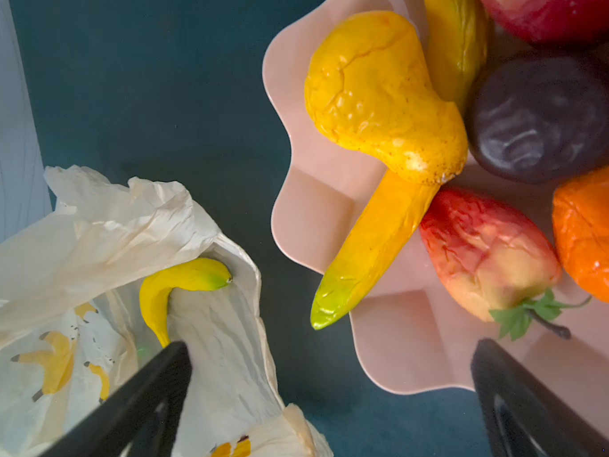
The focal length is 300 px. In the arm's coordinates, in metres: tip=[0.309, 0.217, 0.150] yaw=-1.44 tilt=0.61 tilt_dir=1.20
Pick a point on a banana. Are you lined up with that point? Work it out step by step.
Banana: at (369, 253)
Going straight down, the gripper lands at: (409, 255)
Gap right in the picture ≈ -0.014 m
Gap up in the picture ≈ 0.008 m
Picture right, in the arm's axes = (cos(yaw), sin(yaw)) = (cos(-1.44), sin(-1.44)) = (0.130, -0.991)
Picture up, in the arm's axes = (-sin(yaw), cos(yaw)) = (0.991, 0.130)
Move = gap right × picture right + gap up × picture up = -0.014 × (0.130, -0.991) + 0.008 × (0.991, 0.130) = (0.006, 0.015) m
New position = tip + move = (0.309, 0.217) + (0.006, 0.015) = (0.315, 0.232) m
Distance to move = √(0.006² + 0.015²) = 0.016 m
Lined up (within 0.02 m)? 0.016 < 0.02, so yes
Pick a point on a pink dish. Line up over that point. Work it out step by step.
Pink dish: at (305, 215)
Going straight down, the gripper lands at: (409, 255)
Gap right in the picture ≈ -0.063 m
Gap up in the picture ≈ 0.018 m
Picture right, in the arm's axes = (cos(yaw), sin(yaw)) = (cos(-1.44), sin(-1.44)) = (0.130, -0.991)
Picture up, in the arm's axes = (-sin(yaw), cos(yaw)) = (0.991, 0.130)
Move = gap right × picture right + gap up × picture up = -0.063 × (0.130, -0.991) + 0.018 × (0.991, 0.130) = (0.010, 0.065) m
New position = tip + move = (0.309, 0.217) + (0.010, 0.065) = (0.319, 0.282) m
Distance to move = √(0.010² + 0.065²) = 0.066 m
Already lined up (within 0.02 m)? 0.066 ≥ 0.02, so no
